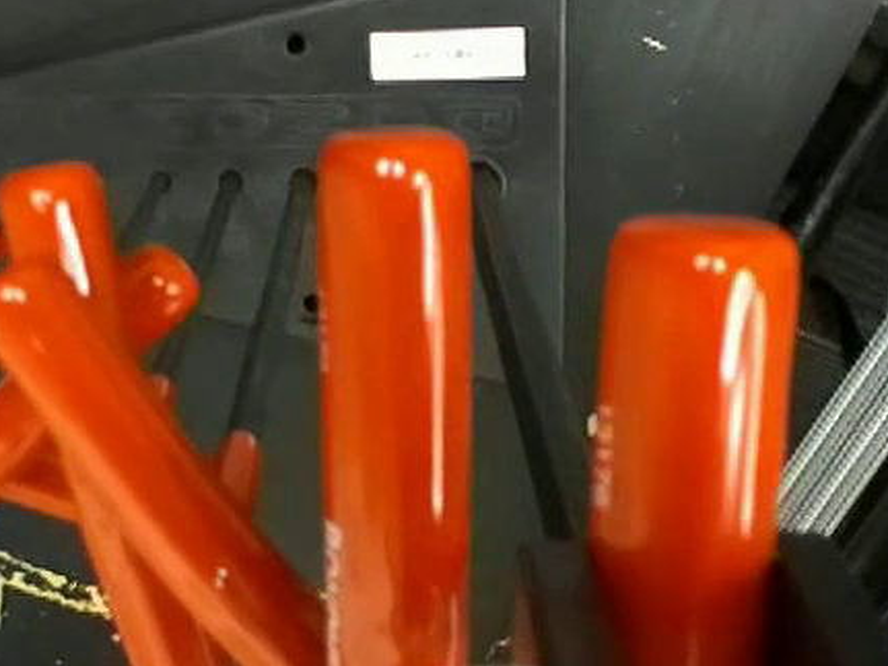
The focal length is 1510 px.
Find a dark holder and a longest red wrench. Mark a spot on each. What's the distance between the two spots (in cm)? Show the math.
Dark holder: pixel (240, 79), depth ~ 43.7 cm
Longest red wrench: pixel (693, 409), depth ~ 15.5 cm
Offset in the image plane ~ 13.1 cm
Depth offset = 43.7 - 15.5 = 28.2 cm
Distance = sqrt(offset in the image plane**2 + depth offset**2) = sqrt(13.1**2 + 28.2**2) = 31.1 cm
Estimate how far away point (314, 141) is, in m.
0.442
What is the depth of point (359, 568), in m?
0.187
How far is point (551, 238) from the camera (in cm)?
46.6
